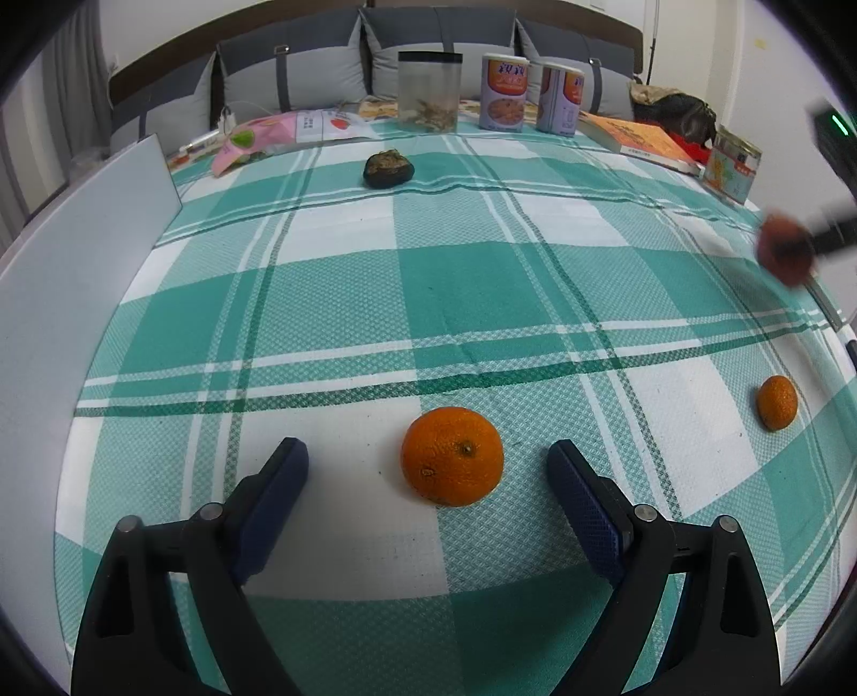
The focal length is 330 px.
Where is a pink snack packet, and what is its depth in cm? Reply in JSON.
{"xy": [279, 131], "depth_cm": 30.9}
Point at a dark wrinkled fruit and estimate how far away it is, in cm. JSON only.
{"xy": [389, 169], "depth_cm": 23.3}
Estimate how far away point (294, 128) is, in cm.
31.3
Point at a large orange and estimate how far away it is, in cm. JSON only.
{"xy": [453, 455], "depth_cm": 9.4}
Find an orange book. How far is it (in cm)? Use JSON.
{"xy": [638, 140], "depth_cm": 37.2}
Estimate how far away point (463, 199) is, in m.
0.229
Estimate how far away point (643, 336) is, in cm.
14.8
